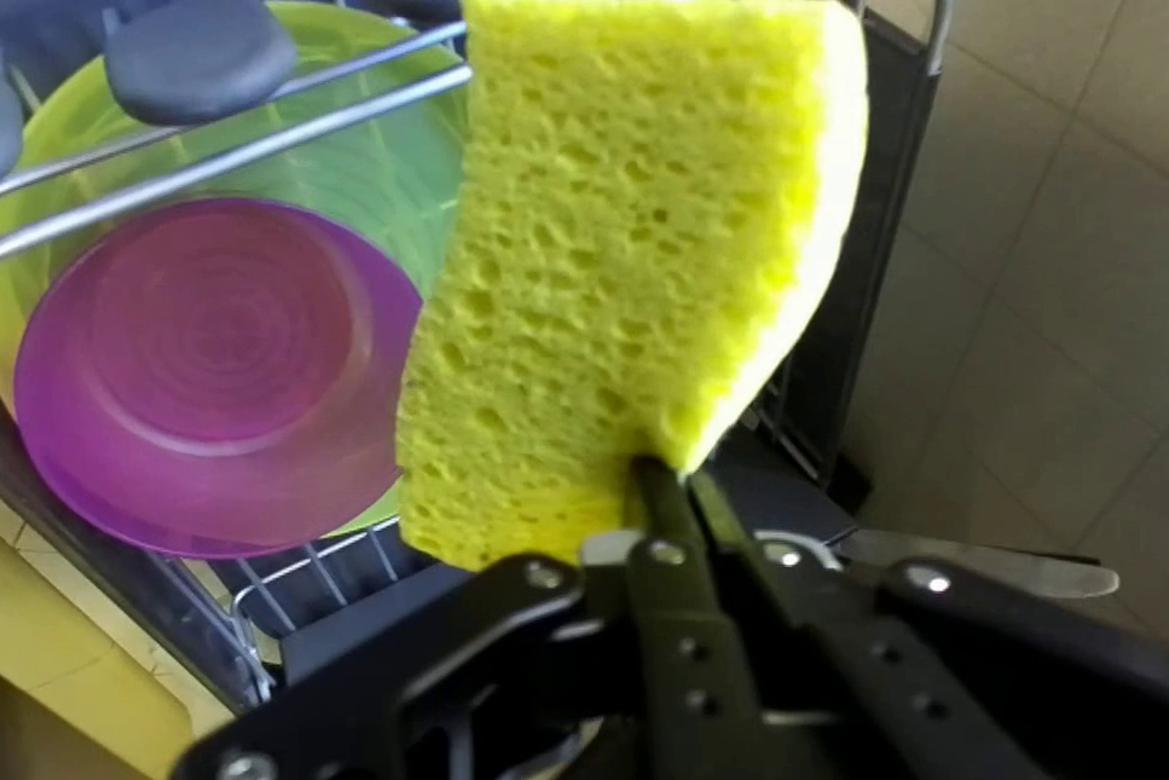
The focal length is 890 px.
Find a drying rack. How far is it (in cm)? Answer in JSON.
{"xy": [200, 59], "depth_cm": 18.5}
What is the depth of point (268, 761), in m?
0.087
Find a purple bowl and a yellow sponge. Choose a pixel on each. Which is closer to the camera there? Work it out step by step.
Purple bowl: at (212, 352), depth ≈ 29.9 cm
Yellow sponge: at (623, 244), depth ≈ 14.7 cm
Compare the depths: 14.7 < 29.9
Closer: yellow sponge
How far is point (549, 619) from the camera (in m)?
0.115
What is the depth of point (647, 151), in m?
0.140
